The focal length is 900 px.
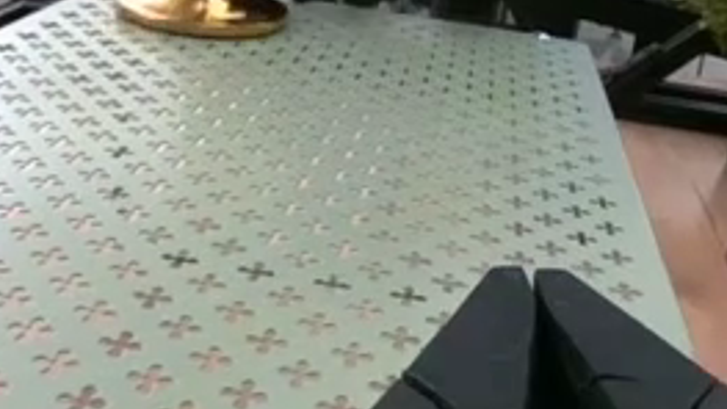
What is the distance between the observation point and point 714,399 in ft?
0.230

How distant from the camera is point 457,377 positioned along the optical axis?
76 mm

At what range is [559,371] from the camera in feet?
0.283

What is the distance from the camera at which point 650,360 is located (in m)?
0.078

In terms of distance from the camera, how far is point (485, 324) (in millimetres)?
88
